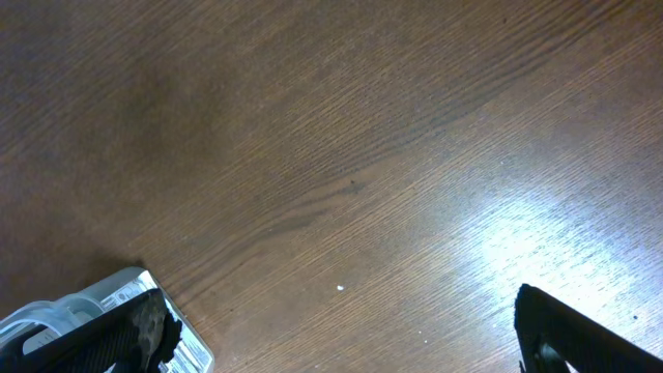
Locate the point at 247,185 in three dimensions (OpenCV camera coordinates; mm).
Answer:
(-64, 0, 265)

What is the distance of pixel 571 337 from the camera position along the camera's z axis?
6.8 centimetres

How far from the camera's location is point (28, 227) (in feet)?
0.887

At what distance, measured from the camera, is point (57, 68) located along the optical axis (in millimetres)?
255

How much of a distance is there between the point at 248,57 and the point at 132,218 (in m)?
0.158

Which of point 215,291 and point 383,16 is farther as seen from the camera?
point 215,291

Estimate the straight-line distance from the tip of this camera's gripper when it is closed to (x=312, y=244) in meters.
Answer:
0.177

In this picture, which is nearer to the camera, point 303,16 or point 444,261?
point 303,16

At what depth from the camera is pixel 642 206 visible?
26.5cm

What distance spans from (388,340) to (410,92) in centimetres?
20.2

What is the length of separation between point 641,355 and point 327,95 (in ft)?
0.743

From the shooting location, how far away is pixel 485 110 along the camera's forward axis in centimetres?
25.7

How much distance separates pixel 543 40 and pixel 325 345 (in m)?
0.295

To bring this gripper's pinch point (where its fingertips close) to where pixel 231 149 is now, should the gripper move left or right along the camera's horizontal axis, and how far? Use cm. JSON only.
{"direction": "left", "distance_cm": 7.5}

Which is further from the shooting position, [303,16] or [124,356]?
[303,16]

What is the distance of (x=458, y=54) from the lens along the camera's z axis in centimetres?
25.2

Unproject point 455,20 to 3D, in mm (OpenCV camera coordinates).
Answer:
(94, -123, 249)

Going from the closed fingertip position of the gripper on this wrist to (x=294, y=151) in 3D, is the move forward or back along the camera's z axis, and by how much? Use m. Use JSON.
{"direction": "forward", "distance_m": 0.167}

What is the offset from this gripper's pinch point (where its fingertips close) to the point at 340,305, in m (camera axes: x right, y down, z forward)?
(0.010, 0.064, 0.182)

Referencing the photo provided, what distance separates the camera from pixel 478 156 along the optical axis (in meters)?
0.261

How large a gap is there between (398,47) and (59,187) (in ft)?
0.944

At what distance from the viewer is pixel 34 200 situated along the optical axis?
0.267 meters

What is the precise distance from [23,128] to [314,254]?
9.79 inches

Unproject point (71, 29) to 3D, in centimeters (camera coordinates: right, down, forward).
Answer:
(-19.4, -11.8, 25.1)

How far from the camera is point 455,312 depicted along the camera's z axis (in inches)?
10.93
